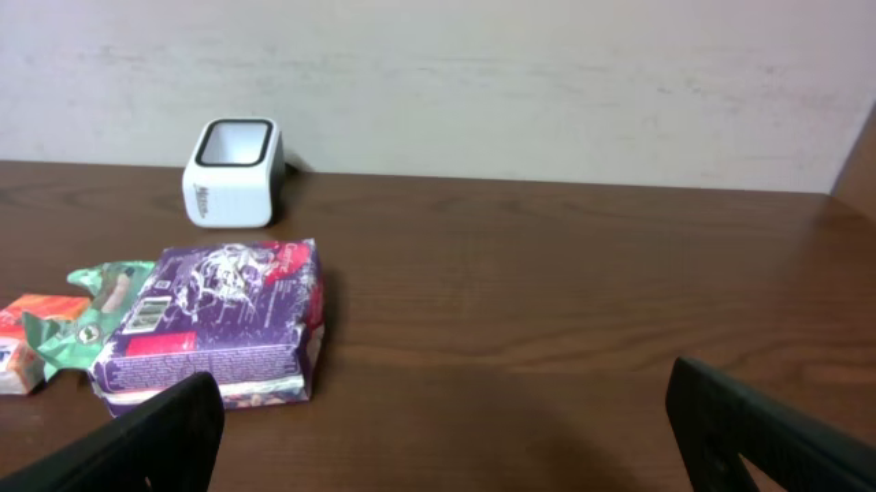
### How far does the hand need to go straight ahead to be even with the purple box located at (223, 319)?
approximately 153 millimetres

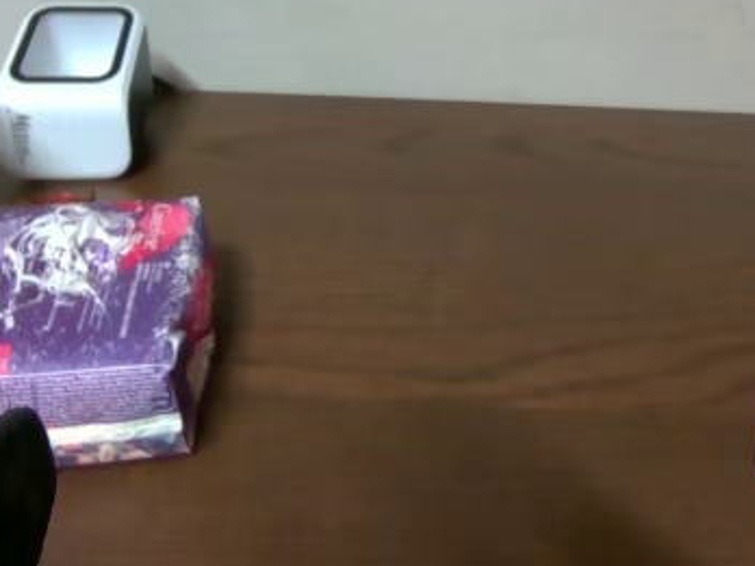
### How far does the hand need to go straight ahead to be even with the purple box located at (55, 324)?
approximately 153 millimetres

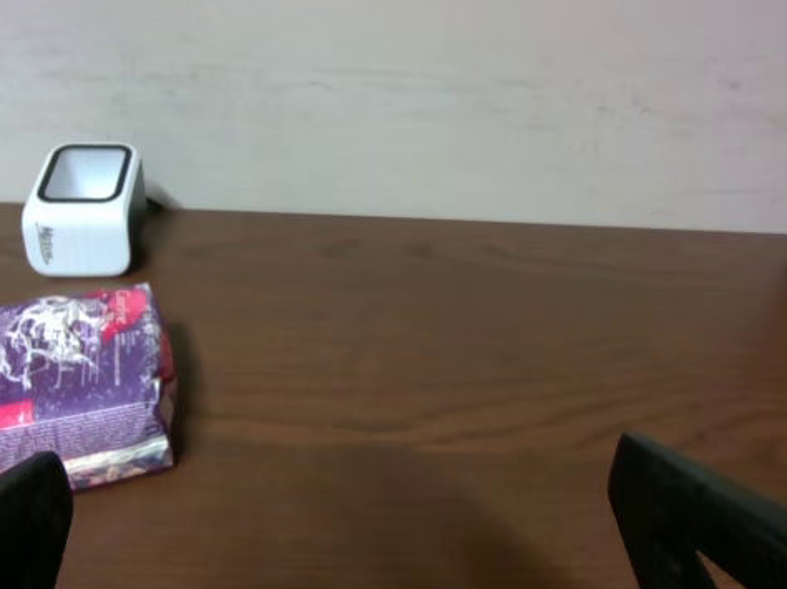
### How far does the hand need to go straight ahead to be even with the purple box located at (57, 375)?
approximately 161 millimetres

